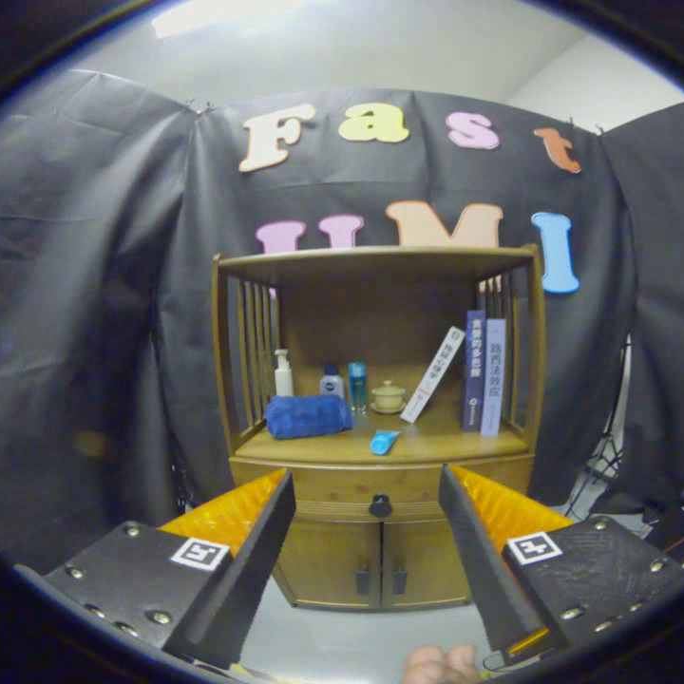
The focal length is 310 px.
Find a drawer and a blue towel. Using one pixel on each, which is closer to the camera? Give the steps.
Drawer: at (333, 487), depth: about 48.6 cm
Blue towel: at (304, 416), depth: about 59.3 cm
Comparison: 48.6 < 59.3
Closer to the camera: drawer
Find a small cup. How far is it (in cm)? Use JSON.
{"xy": [388, 395], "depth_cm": 73.0}
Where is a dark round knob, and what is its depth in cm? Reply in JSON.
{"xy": [380, 509], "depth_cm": 46.8}
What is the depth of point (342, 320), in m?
0.807
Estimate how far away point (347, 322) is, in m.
0.807
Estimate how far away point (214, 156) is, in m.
0.723
